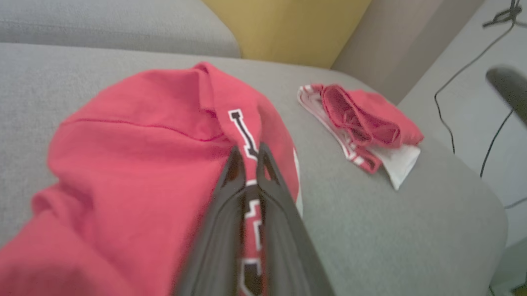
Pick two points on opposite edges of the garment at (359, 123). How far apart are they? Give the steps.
Actual size ~ 19.4 cm
Edge pixels: (312, 84), (412, 167)
Apparent size = sqrt((412 - 312)**2 + (167 - 84)**2) = 130 px
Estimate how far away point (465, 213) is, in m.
0.338
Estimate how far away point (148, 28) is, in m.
0.493
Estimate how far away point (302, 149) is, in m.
0.284
